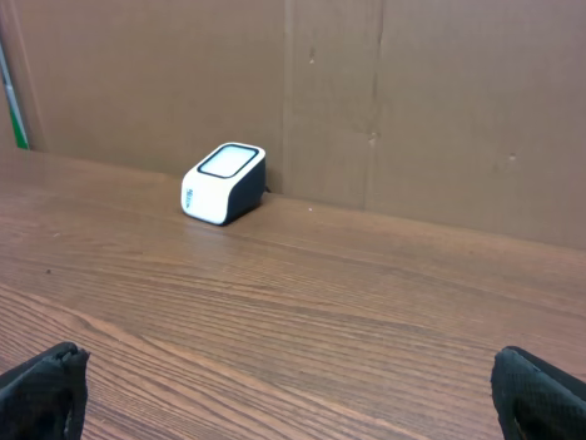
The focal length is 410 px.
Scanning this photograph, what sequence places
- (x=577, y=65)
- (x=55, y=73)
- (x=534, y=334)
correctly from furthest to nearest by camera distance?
(x=55, y=73), (x=577, y=65), (x=534, y=334)

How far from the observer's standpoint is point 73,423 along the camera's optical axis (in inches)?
3.56

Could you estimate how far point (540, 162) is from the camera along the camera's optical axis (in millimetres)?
521

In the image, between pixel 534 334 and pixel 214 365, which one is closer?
pixel 214 365

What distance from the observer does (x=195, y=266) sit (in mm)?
487

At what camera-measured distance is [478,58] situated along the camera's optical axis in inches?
19.94

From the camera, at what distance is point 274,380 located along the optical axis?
0.331 meters

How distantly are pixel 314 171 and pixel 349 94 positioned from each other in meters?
0.135

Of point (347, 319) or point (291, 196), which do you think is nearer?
point (347, 319)

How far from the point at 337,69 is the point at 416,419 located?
0.466m

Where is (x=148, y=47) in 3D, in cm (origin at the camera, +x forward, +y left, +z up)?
(72.5, 25.9, 31.0)

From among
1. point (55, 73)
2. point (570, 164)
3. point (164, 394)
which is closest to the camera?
point (164, 394)

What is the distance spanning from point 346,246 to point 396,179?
148mm

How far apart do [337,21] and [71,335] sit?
50.2cm

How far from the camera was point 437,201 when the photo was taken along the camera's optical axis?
0.597m

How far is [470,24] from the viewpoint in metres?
0.497

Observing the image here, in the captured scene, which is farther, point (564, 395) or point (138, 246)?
point (138, 246)

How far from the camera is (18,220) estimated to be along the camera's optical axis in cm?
59.6

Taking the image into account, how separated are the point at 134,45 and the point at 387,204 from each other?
539 millimetres

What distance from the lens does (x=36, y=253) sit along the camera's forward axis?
507mm

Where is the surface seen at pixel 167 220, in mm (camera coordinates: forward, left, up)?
(603, 186, 0)

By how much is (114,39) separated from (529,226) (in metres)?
0.774

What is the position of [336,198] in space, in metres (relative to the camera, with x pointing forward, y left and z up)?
(0.665, -0.071, 0.035)
